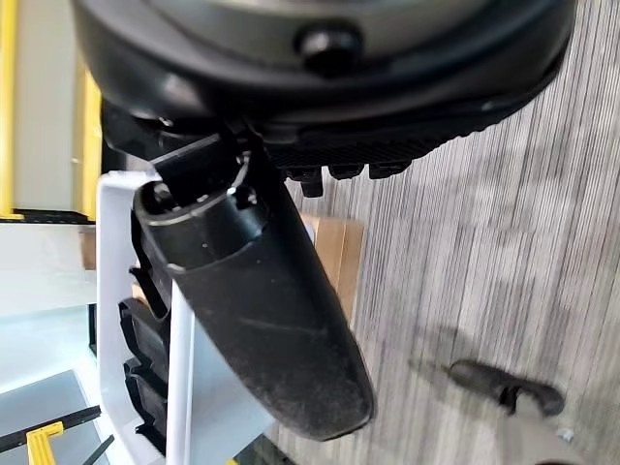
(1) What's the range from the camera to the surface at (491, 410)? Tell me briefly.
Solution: That's 564 millimetres.
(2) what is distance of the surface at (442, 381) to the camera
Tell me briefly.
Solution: About 626 millimetres from the camera.
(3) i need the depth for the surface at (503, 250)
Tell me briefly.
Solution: Estimated at 550 millimetres.
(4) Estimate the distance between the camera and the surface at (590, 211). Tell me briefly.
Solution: That's 470 millimetres.
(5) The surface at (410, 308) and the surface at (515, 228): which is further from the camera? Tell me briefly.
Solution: The surface at (410, 308) is further.
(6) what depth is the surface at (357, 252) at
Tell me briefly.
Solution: Maybe 753 millimetres.
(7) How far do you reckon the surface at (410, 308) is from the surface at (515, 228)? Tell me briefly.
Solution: 265 millimetres or so.
